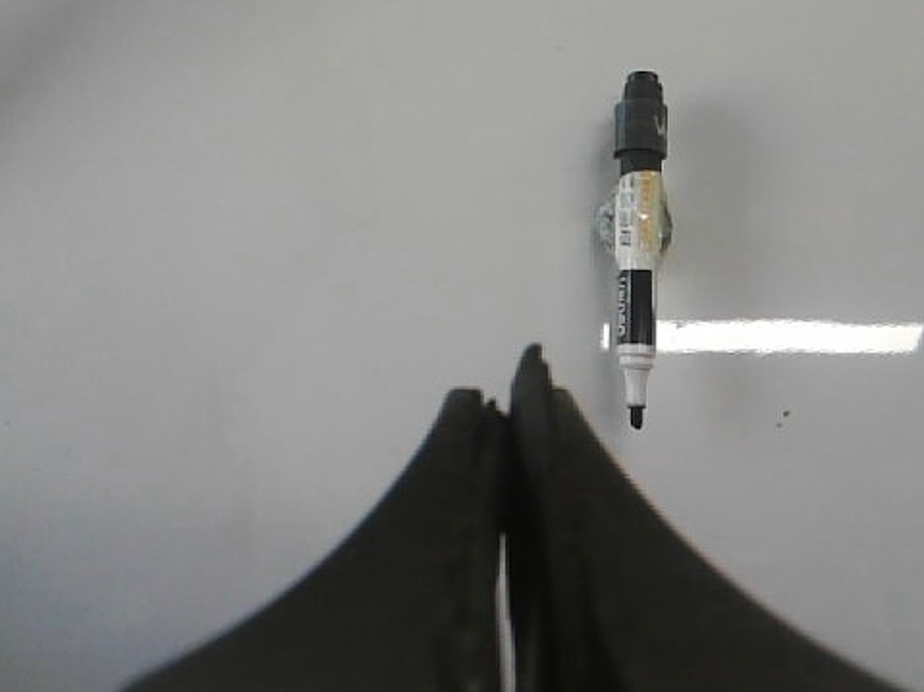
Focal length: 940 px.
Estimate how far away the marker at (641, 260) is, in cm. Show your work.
True span ≈ 13.4 cm
Endpoints: (641, 72), (641, 426)
Apparent span = 426 − 72 = 354 px
Depth = focal length × true span ÷ apparent span = 940 × 13.4 ÷ 354 = 35.6 cm
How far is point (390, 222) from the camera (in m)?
0.384
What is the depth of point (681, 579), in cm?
7.9
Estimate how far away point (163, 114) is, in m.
0.395
